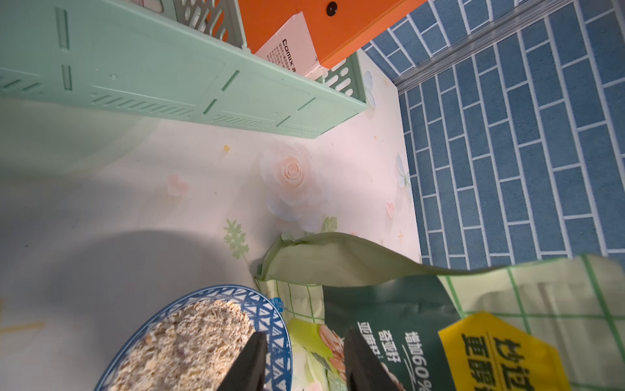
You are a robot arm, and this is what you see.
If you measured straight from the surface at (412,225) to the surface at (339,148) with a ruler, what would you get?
approx 32 cm
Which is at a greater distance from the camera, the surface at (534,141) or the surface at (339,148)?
The surface at (534,141) is further away.
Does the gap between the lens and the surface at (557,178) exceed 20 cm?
Yes
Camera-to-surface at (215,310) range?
Roughly 15 cm from the viewpoint.
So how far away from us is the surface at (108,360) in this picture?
Roughly 14 cm.
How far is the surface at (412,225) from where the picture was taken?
That's 55 cm.
